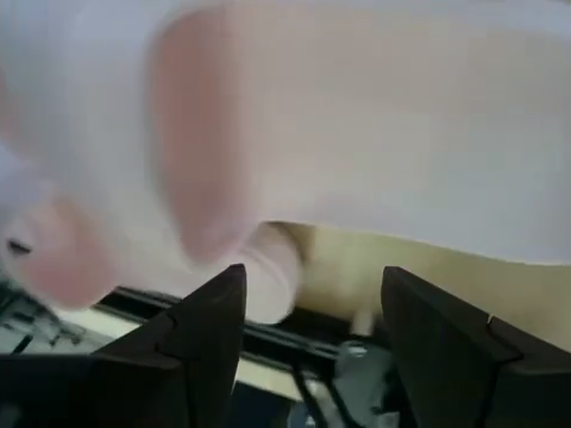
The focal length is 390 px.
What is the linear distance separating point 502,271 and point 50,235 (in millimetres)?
228

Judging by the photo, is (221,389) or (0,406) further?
(221,389)

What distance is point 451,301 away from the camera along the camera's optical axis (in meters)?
0.082

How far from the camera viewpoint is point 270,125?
160mm

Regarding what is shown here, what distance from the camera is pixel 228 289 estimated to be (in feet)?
0.283

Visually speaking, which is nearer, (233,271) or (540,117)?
(233,271)

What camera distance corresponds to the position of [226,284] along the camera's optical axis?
0.292 feet

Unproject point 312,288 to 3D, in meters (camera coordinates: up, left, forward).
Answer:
(-0.046, -0.017, 0.239)

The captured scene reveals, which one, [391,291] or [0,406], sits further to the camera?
[391,291]

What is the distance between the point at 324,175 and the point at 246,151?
0.036m

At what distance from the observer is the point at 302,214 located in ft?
0.615

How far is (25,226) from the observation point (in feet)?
0.626

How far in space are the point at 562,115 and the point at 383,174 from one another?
0.062 m

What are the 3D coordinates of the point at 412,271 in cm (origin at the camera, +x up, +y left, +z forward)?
(-3.0, -6.5, 19.9)

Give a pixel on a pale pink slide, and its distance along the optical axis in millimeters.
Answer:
[374,131], 148 millimeters

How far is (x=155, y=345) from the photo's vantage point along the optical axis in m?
0.061

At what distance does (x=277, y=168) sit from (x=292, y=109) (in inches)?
1.20

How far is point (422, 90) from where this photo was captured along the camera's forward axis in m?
0.132
